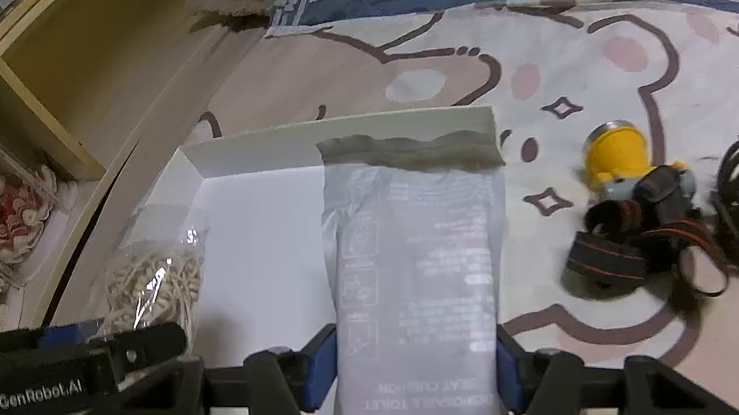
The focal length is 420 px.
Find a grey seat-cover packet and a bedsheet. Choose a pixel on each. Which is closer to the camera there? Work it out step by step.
Grey seat-cover packet: pixel (417, 289), depth ≈ 12.9 cm
Bedsheet: pixel (604, 77), depth ≈ 33.7 cm
Depths: 12.9 < 33.7
Closer to the camera: grey seat-cover packet
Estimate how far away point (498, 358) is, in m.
0.119
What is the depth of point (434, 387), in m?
0.115
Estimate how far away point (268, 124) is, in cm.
43.5
